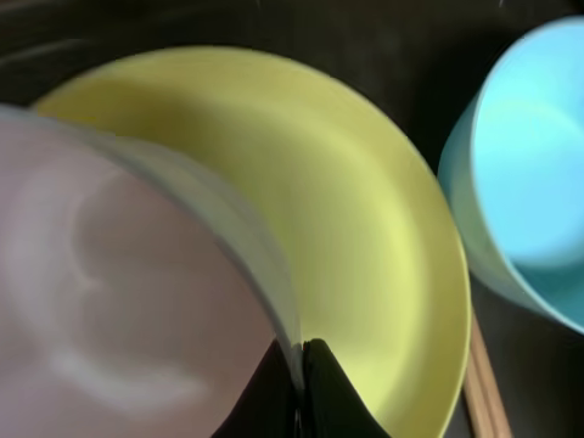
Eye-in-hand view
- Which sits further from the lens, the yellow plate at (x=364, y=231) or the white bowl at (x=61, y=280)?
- The yellow plate.
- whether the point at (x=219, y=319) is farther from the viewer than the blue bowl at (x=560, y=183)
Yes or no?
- No.
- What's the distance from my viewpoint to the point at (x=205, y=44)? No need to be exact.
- ~17 centimeters.
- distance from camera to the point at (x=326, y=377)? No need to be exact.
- ~7 centimeters.
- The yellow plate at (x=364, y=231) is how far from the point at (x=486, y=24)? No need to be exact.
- ~13 centimeters.
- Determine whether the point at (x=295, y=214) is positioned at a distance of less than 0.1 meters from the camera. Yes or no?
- No.
